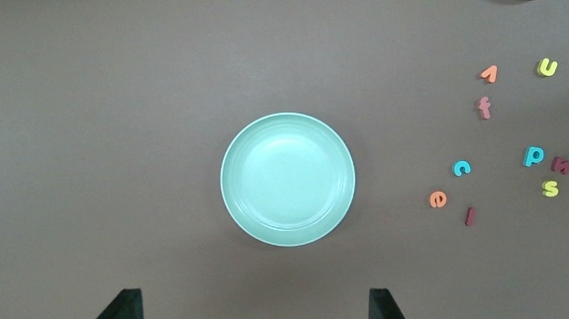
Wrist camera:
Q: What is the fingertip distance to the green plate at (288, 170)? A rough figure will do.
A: roughly 417 millimetres
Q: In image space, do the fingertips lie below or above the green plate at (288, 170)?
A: below
